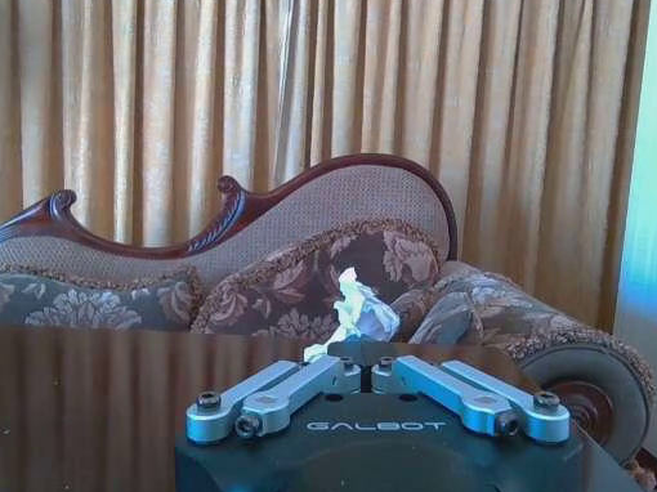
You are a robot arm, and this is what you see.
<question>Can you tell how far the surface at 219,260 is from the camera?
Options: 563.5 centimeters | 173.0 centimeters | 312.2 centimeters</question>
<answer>173.0 centimeters</answer>
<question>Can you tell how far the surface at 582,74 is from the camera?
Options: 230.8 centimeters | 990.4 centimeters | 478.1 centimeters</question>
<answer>230.8 centimeters</answer>
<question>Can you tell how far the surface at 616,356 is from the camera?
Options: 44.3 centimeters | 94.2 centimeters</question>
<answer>94.2 centimeters</answer>
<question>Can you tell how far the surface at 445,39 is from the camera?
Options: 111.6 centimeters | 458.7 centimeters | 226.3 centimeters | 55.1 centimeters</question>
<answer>226.3 centimeters</answer>
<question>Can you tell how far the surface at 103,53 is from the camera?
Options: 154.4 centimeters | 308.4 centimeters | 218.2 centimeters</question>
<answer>218.2 centimeters</answer>
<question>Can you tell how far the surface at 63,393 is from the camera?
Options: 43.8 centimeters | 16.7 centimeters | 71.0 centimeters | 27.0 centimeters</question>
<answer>43.8 centimeters</answer>
